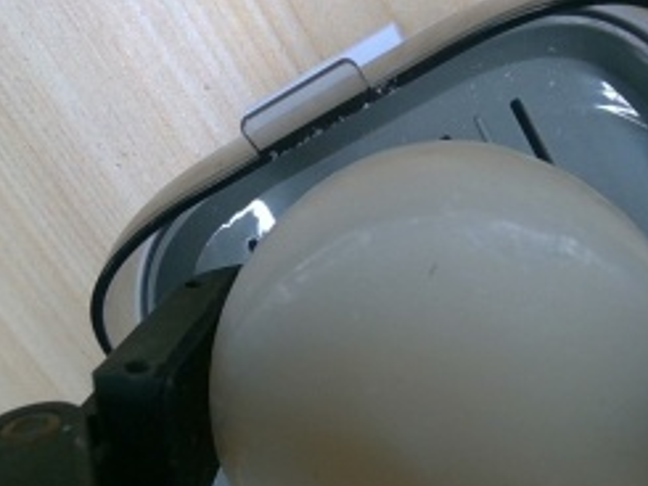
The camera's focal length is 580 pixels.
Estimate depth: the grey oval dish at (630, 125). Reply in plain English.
The grey oval dish at (630, 125) lies at roughly 0.130 meters from the camera.
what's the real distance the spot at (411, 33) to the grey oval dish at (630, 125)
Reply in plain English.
The spot at (411, 33) and the grey oval dish at (630, 125) are 0.058 meters apart.
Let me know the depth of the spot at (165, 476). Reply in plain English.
The z-distance from the camera to the spot at (165, 476) is 0.070 meters.
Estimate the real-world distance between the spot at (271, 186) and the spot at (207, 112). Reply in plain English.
The actual distance between the spot at (271, 186) and the spot at (207, 112) is close to 0.031 meters.
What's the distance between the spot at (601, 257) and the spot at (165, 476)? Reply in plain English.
The actual distance between the spot at (601, 257) and the spot at (165, 476) is close to 0.058 meters.
